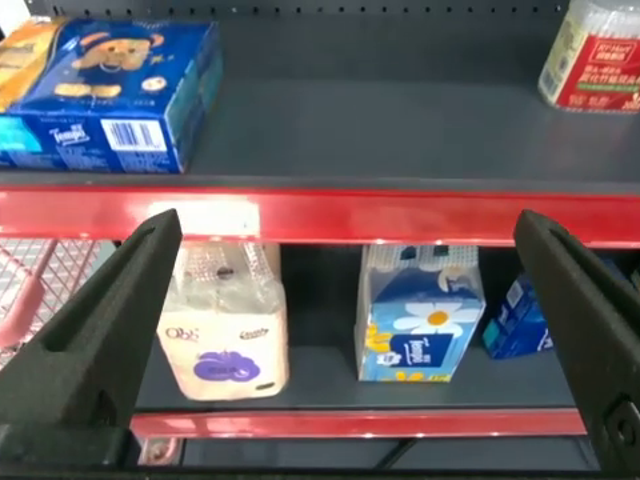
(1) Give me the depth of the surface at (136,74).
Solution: The camera is separated from the surface at (136,74) by 297mm.
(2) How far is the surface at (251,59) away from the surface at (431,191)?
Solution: The distance from the surface at (251,59) to the surface at (431,191) is 241mm.
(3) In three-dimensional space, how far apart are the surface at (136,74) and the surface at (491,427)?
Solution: The surface at (136,74) and the surface at (491,427) sit about 637mm from each other.
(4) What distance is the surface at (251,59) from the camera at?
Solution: Along the camera's viewing axis, the surface at (251,59) is 434mm out.
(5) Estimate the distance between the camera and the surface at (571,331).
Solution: The depth of the surface at (571,331) is 100mm.
